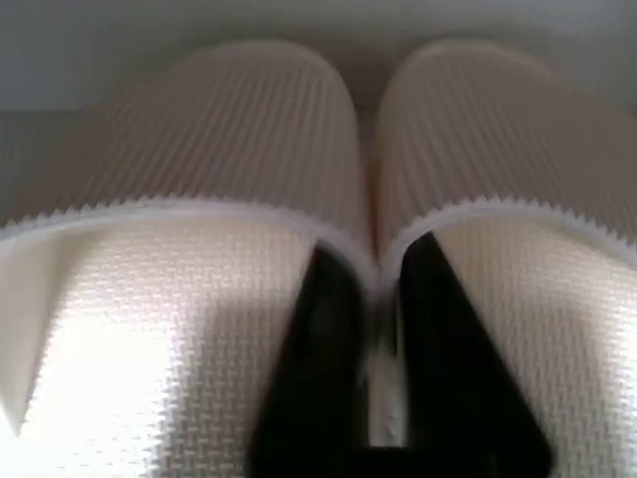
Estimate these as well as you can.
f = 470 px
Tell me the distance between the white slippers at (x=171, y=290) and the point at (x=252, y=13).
approx. 11.7 cm
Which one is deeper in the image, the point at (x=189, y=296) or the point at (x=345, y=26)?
the point at (x=345, y=26)
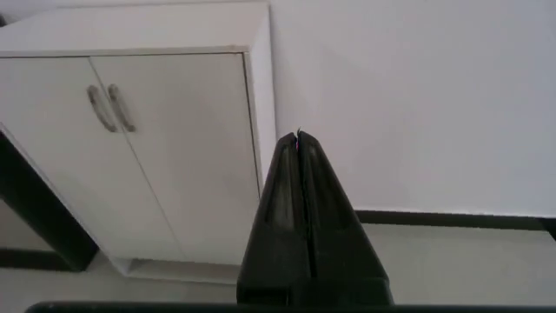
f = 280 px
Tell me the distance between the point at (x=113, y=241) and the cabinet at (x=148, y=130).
approx. 64.4 cm
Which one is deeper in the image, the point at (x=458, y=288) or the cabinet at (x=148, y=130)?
the point at (x=458, y=288)
